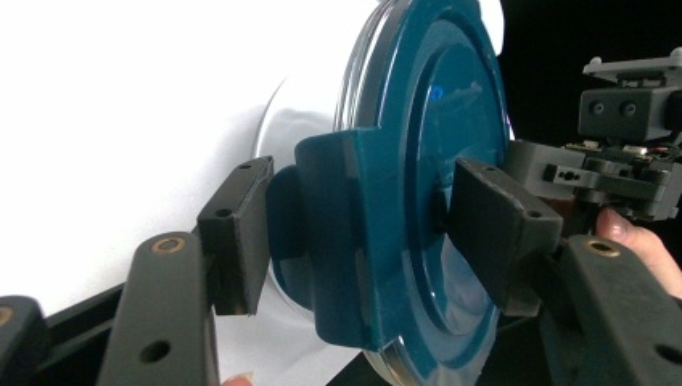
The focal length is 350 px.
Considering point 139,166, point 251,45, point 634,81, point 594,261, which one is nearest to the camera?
point 594,261

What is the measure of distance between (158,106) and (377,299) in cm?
10.3

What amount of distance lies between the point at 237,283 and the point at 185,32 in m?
0.113

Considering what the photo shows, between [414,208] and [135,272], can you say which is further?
[414,208]

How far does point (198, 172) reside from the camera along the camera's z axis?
13.2 cm

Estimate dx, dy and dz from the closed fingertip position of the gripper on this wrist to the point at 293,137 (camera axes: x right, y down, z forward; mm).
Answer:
(-28, -23, 65)

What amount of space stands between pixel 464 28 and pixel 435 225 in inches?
3.24

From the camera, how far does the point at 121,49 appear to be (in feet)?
0.392

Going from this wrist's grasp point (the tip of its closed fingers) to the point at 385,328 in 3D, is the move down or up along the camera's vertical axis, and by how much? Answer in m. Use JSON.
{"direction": "down", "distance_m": 0.038}

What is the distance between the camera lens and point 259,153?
15.3cm

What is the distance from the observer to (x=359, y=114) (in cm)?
9.1

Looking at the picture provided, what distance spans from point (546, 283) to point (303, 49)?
0.562ft

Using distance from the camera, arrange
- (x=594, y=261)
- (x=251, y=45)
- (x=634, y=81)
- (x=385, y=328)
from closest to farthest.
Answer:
(x=594, y=261) < (x=385, y=328) < (x=251, y=45) < (x=634, y=81)

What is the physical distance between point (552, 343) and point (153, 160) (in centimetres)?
12.4

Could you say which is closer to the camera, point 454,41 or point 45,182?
point 45,182

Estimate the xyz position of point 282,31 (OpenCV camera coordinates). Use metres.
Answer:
(-0.031, -0.086, 0.185)

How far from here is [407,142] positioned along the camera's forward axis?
0.318ft

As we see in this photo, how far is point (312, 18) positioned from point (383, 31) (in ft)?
0.431

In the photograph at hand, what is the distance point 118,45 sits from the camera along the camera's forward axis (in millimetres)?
119

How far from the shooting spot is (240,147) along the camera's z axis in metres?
0.149

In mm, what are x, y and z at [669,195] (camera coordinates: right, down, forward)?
(168, 1, 177)

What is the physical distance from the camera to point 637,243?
0.207 metres

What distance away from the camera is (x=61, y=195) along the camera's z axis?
0.098 meters

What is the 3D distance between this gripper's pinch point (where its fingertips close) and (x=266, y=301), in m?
0.070

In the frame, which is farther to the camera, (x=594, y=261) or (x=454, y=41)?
(x=454, y=41)

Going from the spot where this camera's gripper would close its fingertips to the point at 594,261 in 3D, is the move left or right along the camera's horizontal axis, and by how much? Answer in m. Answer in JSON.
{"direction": "right", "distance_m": 0.040}

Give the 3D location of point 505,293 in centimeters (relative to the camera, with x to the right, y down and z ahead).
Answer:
(3.8, 2.3, 8.0)
